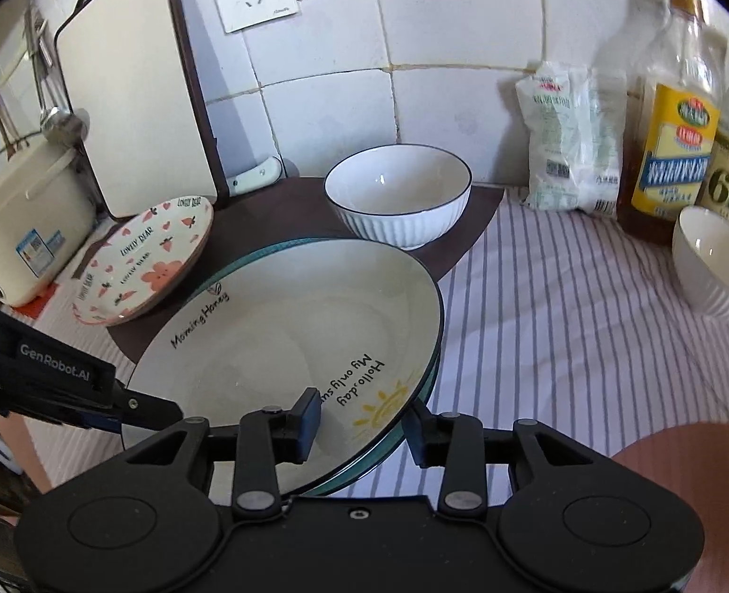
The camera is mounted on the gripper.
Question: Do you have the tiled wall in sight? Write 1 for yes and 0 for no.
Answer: 1

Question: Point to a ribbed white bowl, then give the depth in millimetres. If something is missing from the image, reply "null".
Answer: column 398, row 196, 311 mm

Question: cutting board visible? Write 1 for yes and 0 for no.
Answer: 1

